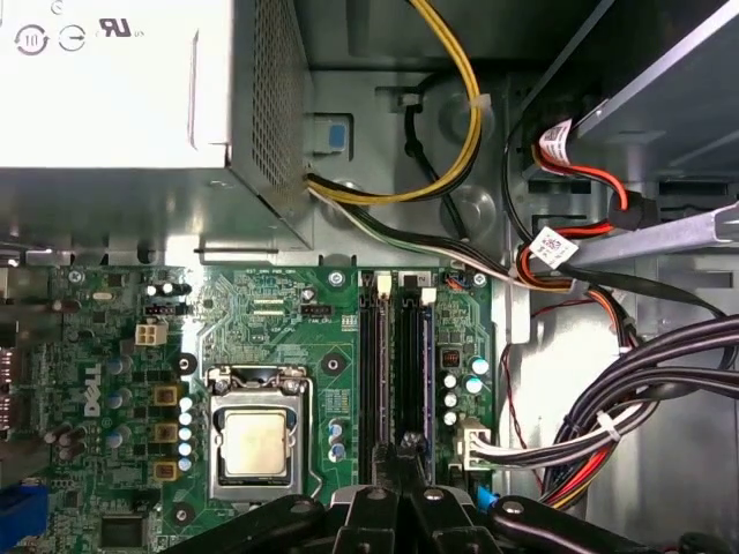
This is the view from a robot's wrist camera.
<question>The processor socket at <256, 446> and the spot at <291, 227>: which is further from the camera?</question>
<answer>the processor socket at <256, 446></answer>
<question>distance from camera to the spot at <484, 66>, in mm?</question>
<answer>240 millimetres</answer>
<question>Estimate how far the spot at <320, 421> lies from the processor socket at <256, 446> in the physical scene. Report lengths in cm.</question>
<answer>3.3 centimetres</answer>
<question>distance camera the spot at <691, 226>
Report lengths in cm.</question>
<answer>10.8 centimetres</answer>
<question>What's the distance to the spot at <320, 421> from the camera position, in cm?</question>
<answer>22.9 centimetres</answer>
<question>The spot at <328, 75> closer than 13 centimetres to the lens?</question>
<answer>no</answer>
